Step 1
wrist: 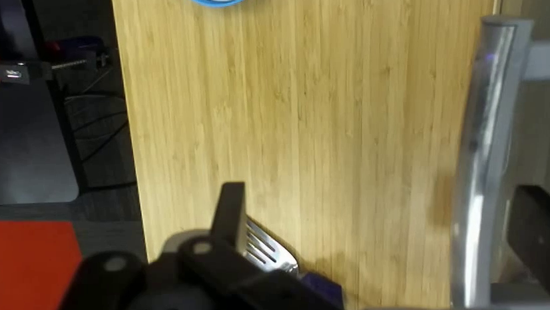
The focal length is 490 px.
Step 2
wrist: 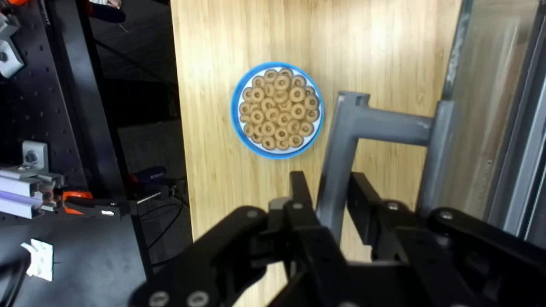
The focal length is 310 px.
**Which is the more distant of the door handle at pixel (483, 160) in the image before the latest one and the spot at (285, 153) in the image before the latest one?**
It's the spot at (285, 153) in the image before the latest one.

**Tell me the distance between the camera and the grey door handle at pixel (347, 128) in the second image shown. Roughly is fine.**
The grey door handle at pixel (347, 128) in the second image shown sits about 16 cm away.

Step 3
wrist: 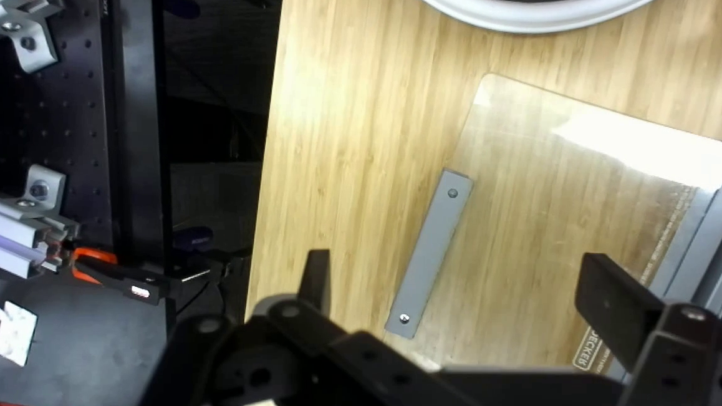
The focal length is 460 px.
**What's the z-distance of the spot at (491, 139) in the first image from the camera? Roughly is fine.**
The camera is 16 cm from the spot at (491, 139) in the first image.

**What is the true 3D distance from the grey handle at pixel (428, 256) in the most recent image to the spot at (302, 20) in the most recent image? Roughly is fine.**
Around 23 cm.

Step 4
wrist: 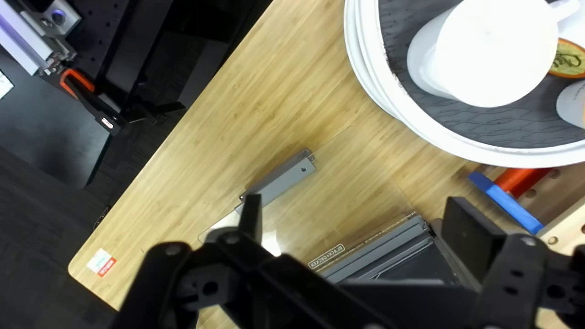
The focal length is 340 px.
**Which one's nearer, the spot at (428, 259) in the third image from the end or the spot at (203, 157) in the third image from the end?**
Pretty sure it's the spot at (428, 259) in the third image from the end.

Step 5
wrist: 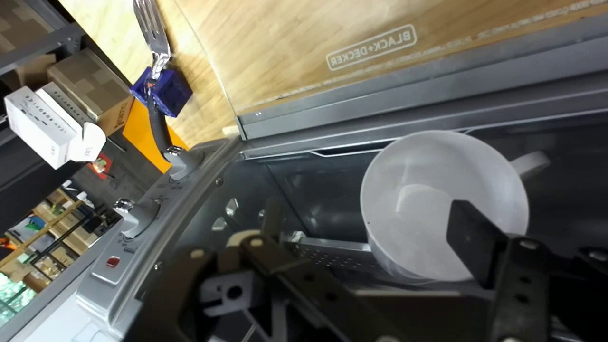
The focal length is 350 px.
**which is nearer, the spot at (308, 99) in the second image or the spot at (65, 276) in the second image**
Pretty sure it's the spot at (308, 99) in the second image.

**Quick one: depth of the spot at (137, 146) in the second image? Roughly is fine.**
Somewhere near 124 cm.

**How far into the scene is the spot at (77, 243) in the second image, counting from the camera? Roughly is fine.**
43 cm, roughly.

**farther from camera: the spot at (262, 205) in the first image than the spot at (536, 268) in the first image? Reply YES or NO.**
YES.

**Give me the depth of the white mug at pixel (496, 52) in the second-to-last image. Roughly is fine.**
It's 21 cm away.

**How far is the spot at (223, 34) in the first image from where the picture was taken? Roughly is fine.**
About 46 cm.

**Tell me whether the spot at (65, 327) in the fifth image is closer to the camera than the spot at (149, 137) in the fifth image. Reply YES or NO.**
YES.

